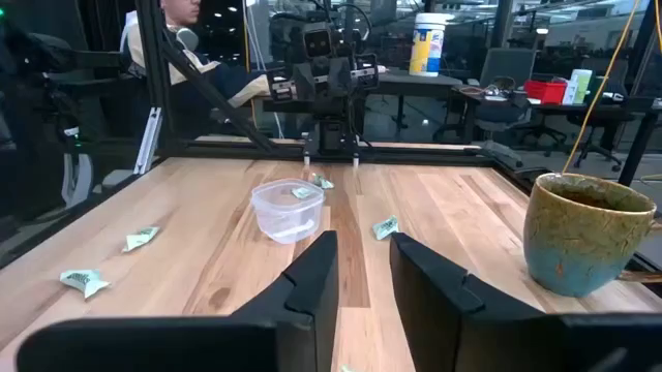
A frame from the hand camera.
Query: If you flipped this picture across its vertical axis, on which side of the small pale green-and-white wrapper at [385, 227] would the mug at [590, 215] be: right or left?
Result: left
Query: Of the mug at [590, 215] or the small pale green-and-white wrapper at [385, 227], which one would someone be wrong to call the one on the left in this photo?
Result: the mug
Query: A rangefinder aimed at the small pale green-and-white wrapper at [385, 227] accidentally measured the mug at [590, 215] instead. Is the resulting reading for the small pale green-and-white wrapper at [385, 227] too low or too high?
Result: too low
